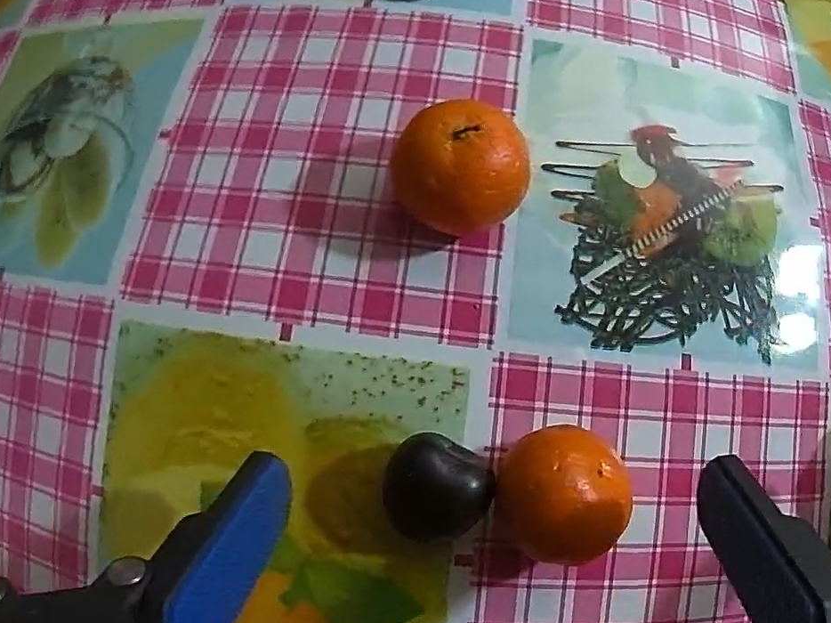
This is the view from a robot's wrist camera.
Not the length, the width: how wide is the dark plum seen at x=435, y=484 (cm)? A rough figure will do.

3 cm

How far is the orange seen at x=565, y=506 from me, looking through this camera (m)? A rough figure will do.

0.12 m

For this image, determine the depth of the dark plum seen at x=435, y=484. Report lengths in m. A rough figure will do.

0.13 m

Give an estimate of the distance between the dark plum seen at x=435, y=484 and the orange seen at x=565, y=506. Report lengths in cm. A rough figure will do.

3 cm

